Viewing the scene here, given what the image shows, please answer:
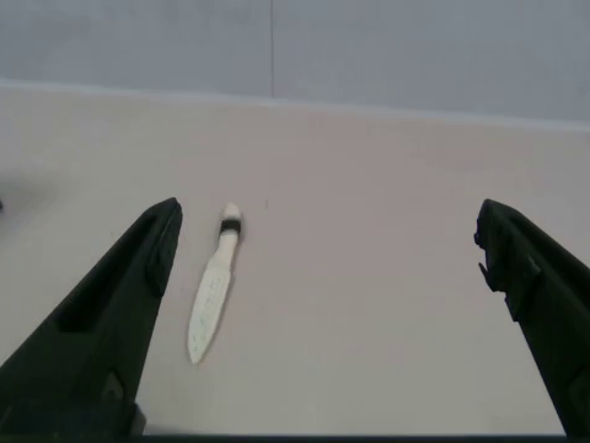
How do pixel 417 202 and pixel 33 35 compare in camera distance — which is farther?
pixel 33 35

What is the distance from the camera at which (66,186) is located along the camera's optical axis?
1.623 ft

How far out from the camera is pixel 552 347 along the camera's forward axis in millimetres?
85

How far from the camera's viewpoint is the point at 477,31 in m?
0.656

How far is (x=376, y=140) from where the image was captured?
60.9 cm

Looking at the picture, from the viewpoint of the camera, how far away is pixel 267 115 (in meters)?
0.661

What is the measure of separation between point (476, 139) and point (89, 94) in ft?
2.175

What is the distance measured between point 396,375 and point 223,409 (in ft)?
0.451

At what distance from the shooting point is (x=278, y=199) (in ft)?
1.588

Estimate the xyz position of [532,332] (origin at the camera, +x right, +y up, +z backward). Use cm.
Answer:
(5.6, -2.6, -9.3)

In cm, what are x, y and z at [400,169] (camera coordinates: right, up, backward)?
(14.4, 7.2, -54.9)

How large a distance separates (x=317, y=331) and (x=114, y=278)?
278 millimetres

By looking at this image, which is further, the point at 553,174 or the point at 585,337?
the point at 553,174

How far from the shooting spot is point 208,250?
0.415 meters

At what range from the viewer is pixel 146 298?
0.095 meters

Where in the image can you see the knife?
[215,283]

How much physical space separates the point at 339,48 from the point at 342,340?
54.2 cm
